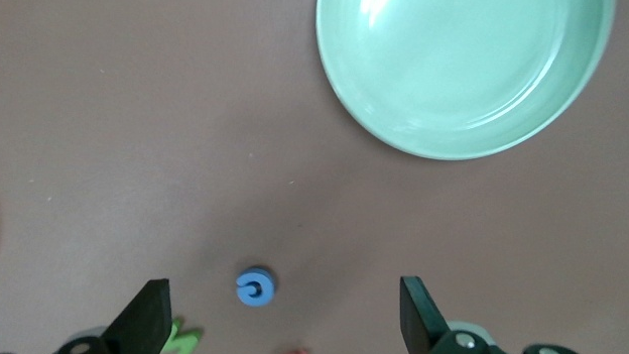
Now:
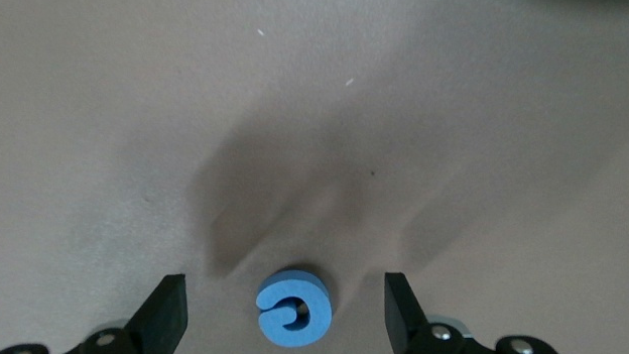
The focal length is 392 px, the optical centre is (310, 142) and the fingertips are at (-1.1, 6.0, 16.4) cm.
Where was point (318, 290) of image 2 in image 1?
[266, 279]
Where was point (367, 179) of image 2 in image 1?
[296, 228]
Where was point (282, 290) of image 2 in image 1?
[249, 278]
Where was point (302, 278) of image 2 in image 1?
[258, 272]
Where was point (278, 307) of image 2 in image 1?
[247, 285]
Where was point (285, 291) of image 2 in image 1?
[250, 278]
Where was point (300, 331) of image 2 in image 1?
[257, 298]
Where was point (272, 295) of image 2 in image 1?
[244, 279]
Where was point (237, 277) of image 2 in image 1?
[222, 269]
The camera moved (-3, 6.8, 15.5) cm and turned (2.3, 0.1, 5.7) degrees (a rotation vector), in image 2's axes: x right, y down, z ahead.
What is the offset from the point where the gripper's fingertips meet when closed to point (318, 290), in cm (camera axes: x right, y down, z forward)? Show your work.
Same point in image 1: (266, 279)
Lens distortion: small, but the point shifts too little to triangulate reliably
Estimated depth ≈ 15.7 cm
Right of the camera = (x - centre x) · depth / focal length = (318 - 310) · 15.7 / 392 = 0.3 cm
Down from the camera = (y - centre y) · depth / focal length = (290 - 142) · 15.7 / 392 = 5.9 cm
From the fingertips = (right, down, depth) - fingertips = (0.3, 5.9, 15.7) - (-1.1, 6.0, 16.4) = (1.4, -0.1, -0.7) cm
Between the fingers? yes
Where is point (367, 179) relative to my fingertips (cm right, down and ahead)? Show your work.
Same point in image 1: (296, 228)
Lens distortion: small
With the camera's turn undone = (296, 228) rotated by (-2.3, -0.1, -5.7) degrees = (305, 246)
Parallax in y = 246 - 179 = 67 px
Pixels from centre = 246 - 142 = 104 px
Depth = (focal length · move down - pixels from centre · move ahead) / parallax = (392 · 6.8 - 104 · 15.5) / 67 = (2665.6 - 1612) / 67 = 1053.6 / 67 = 15.7 cm
Right of the camera = (x - centre x) · depth / focal length = (367 - 310) · 15.7 / 392 = 2.3 cm
Down from the camera = (y - centre y) · depth / focal length = (179 - 142) · 15.7 / 392 = 1.5 cm
From the fingertips = (right, down, depth) - fingertips = (2.3, 1.5, 15.7) - (-1.1, 6.0, 16.4) = (3.4, -4.5, -0.7) cm
Between the fingers? no
